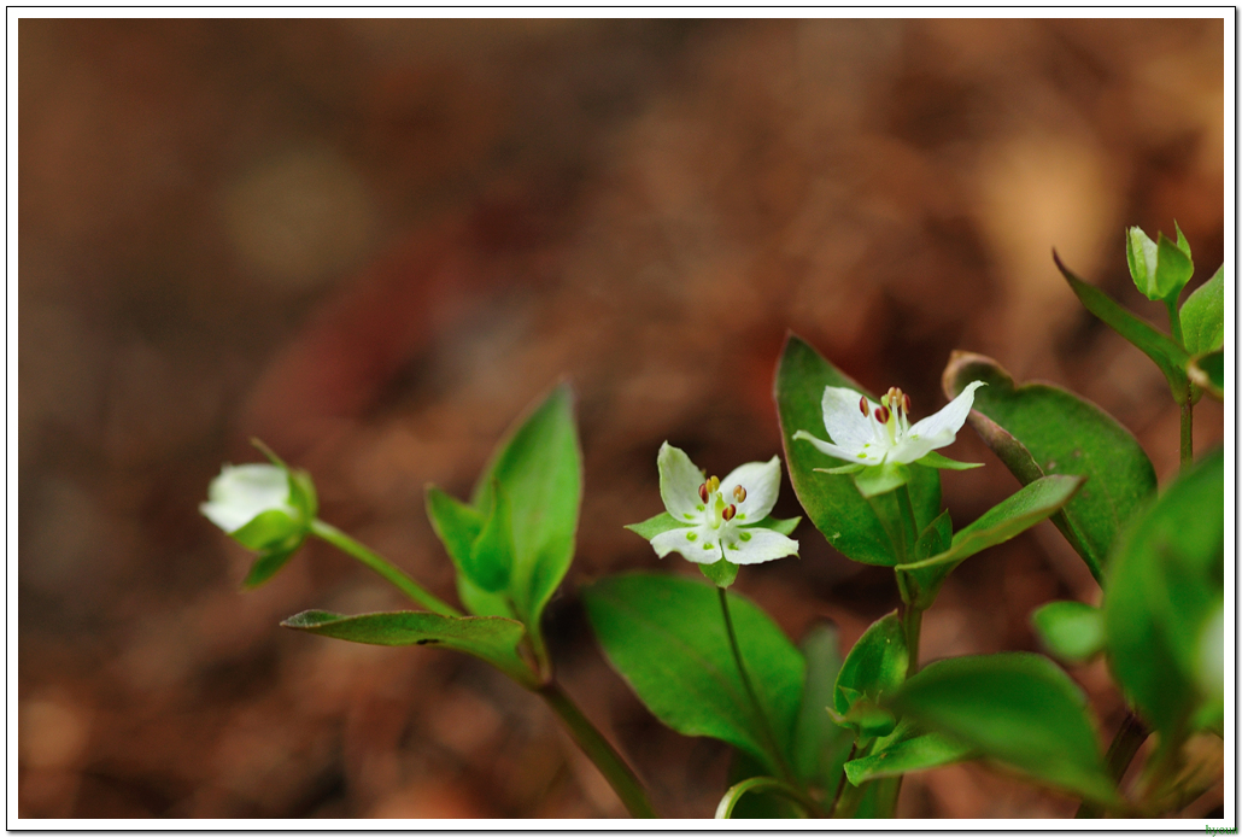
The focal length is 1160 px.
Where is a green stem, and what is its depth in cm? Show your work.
Location: (751, 692)
Edge pixels: (716, 587), (789, 782)
Apparent size = sqrt((789 - 716)^2 + (782 - 587)^2) = 208 px
Real size ≈ 1.5 cm
Distance from the camera = focal length * real size / apparent size = 1160 * 1.5 / 208 = 8.4 cm
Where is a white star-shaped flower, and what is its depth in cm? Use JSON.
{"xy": [718, 513], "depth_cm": 7.2}
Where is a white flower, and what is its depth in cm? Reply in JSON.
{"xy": [888, 428], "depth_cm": 6.8}
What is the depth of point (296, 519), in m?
0.09
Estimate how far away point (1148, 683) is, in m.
0.05
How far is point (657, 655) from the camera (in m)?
0.09
